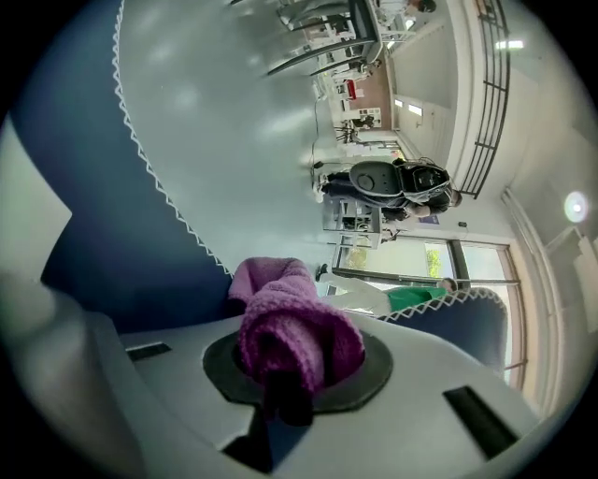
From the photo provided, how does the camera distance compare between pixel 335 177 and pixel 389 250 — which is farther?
pixel 389 250

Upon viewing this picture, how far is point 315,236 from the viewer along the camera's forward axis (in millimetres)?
1771

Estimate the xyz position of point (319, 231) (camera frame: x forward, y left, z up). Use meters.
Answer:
(1.897, -0.243, 0.070)

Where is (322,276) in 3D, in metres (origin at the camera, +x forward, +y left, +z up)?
(1.922, -0.304, -0.559)

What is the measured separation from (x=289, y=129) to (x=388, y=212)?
7.710 ft

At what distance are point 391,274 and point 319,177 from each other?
85.08 inches

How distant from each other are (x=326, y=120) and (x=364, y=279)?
9.687 ft

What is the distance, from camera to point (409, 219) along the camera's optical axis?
2.417 m

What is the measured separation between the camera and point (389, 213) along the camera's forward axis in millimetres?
2465

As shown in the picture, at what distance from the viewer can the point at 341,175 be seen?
5.151 feet

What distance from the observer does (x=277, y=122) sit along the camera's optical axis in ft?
2.894

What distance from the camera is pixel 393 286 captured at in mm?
2222

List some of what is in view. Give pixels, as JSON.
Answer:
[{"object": "navy chair", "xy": [83, 179]}, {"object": "purple knitted cloth", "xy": [291, 326]}]

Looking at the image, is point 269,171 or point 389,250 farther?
point 389,250

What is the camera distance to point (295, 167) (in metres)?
1.204

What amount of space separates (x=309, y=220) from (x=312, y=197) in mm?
272

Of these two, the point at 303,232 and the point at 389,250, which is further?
the point at 389,250

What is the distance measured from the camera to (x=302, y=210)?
1.390m
